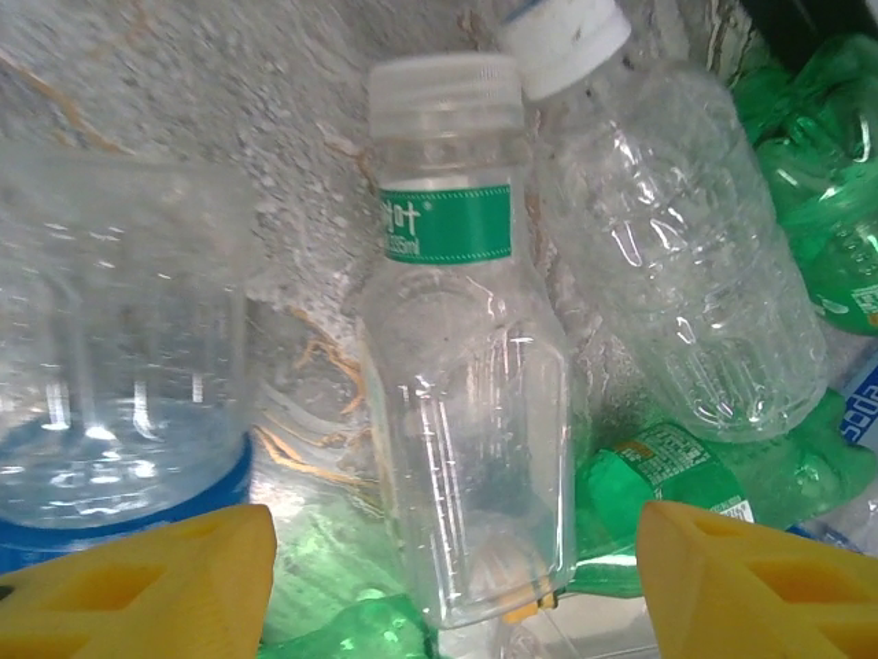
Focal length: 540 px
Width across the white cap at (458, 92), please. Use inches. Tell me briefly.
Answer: Measured across, the white cap at (458, 92) comes to 0.7 inches.
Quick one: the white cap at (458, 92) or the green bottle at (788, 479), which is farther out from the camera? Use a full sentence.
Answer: In this photo, of the green bottle at (788, 479) and the white cap at (458, 92), the more distant one is the green bottle.
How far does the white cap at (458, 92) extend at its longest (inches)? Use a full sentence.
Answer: The real-world length of the white cap at (458, 92) comes to approximately 1.5 inches.
